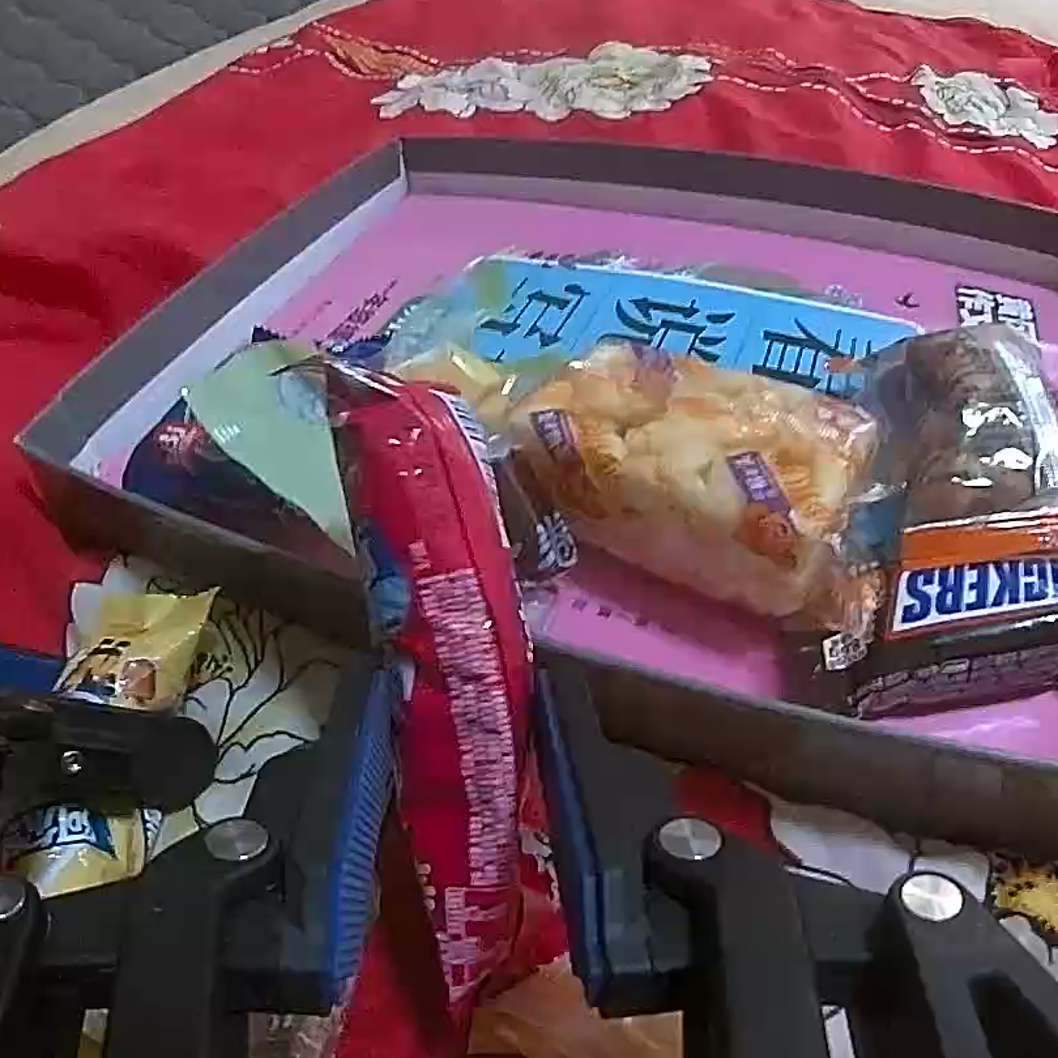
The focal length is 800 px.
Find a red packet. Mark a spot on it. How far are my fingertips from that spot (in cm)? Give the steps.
Where the fingertips would meet: pixel (472, 701), depth ≈ 12.9 cm
Red packet: pixel (443, 600), depth ≈ 11.6 cm
Forward = object depth - fingertip depth = 11.6 - 12.9 = -1.3 cm
Right of the fingertips ≈ -0.4 cm
Down from the fingertips ≈ -1.9 cm
Distance = √(forward² + right² + down²) = √((-1.3)² + (-0.4)² + (-1.9)²) = 2.3 cm
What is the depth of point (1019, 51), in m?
0.402
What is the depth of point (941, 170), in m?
0.301
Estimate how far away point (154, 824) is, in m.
0.150
